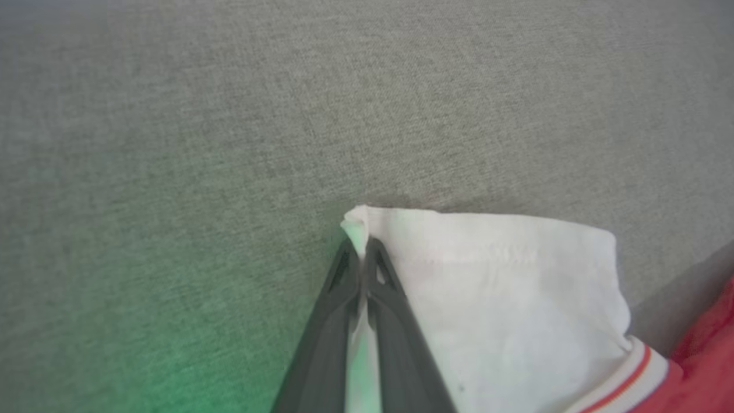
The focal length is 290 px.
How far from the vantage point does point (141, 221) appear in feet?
0.275

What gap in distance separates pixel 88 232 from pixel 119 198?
0.49 inches

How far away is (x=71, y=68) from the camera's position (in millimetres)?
82

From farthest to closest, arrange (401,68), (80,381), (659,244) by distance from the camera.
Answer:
(659,244), (401,68), (80,381)

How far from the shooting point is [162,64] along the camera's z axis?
0.293 ft

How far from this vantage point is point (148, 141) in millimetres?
86

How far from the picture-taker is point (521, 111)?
124 millimetres

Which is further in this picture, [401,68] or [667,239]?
[667,239]

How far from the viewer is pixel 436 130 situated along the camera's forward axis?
0.112m

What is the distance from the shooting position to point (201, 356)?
8.6 centimetres

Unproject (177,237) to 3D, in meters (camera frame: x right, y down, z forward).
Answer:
(-0.057, 0.010, 0.086)

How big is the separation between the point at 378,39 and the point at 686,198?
0.624ft

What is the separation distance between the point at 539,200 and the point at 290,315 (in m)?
0.109

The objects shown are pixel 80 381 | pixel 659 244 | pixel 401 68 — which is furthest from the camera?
pixel 659 244

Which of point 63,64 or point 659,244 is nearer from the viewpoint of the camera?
point 63,64

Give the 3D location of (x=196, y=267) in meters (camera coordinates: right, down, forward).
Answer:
(-0.052, 0.018, 0.087)

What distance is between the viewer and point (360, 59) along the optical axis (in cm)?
10.7

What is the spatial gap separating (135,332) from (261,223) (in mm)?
47

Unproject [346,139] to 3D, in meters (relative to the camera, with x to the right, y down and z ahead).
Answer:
(-0.007, -0.024, 0.102)

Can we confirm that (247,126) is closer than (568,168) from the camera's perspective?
Yes

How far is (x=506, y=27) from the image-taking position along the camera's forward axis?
128 millimetres

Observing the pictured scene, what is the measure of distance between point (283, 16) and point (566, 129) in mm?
131
